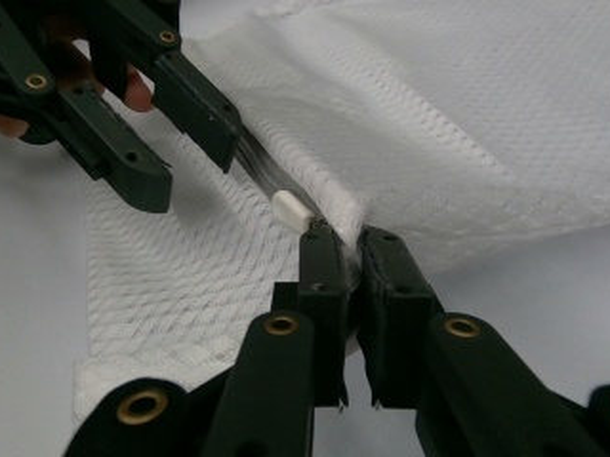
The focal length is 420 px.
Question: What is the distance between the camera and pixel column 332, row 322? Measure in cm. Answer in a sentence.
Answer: Pixel column 332, row 322 lies at roughly 7.4 centimeters from the camera.

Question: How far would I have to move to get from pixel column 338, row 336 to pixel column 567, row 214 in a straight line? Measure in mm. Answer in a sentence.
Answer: Taking depth into account, pixel column 338, row 336 and pixel column 567, row 214 are 132 millimeters apart.

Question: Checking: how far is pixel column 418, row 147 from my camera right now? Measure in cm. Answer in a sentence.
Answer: From where the picture was taken, pixel column 418, row 147 is about 20.3 centimeters away.

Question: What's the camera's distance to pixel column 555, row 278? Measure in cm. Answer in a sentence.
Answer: The camera is separated from pixel column 555, row 278 by 14.8 centimeters.

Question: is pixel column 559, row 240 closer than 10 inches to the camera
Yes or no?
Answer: Yes

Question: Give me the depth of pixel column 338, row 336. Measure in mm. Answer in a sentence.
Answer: The range from the camera to pixel column 338, row 336 is 74 millimeters.

